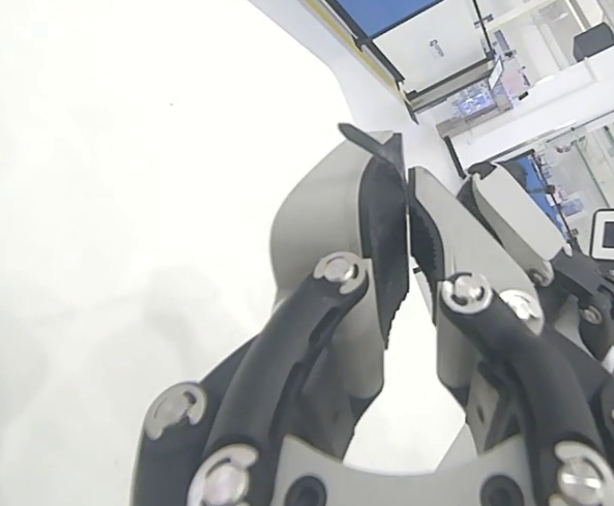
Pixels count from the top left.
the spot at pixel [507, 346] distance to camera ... 8 centimeters
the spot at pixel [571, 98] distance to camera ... 324 centimeters
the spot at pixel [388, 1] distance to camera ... 289 centimeters
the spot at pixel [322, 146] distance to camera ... 61 centimeters
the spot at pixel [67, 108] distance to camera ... 30 centimeters
